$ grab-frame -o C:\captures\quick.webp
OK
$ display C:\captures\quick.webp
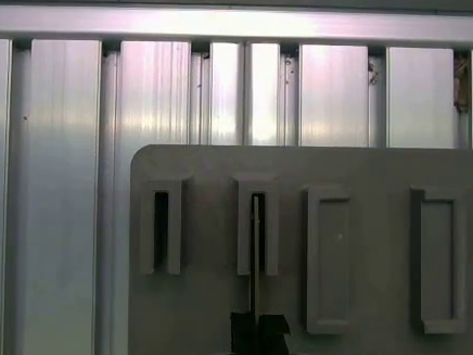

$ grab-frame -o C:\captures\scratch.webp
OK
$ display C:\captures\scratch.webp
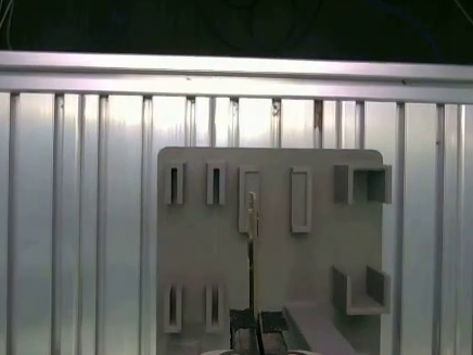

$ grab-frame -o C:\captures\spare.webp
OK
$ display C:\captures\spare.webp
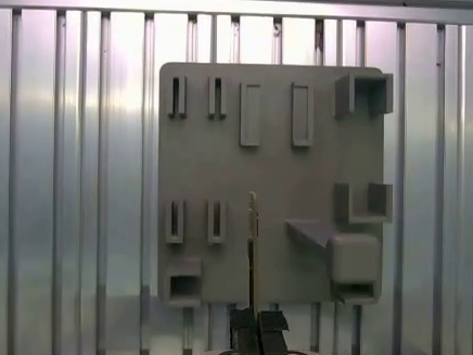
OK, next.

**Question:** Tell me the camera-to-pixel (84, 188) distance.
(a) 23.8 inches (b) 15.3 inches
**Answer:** (b)

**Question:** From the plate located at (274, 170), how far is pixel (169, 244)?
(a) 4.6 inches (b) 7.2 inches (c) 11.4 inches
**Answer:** (a)

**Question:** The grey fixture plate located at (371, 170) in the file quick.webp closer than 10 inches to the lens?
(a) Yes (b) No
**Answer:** (a)

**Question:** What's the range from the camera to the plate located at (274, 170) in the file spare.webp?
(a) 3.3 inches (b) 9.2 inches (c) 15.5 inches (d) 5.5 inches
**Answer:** (c)

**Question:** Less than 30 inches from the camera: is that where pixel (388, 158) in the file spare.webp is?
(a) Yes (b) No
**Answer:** (a)

